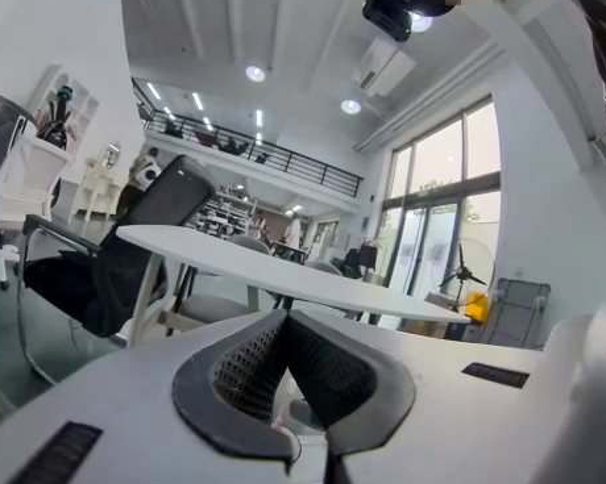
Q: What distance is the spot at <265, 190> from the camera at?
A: 577 centimeters.
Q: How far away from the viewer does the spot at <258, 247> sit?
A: 117 centimeters.
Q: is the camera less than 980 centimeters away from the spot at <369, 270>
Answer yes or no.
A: Yes.
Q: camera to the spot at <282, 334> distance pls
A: 10 centimeters.
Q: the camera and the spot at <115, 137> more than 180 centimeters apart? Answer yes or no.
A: Yes.
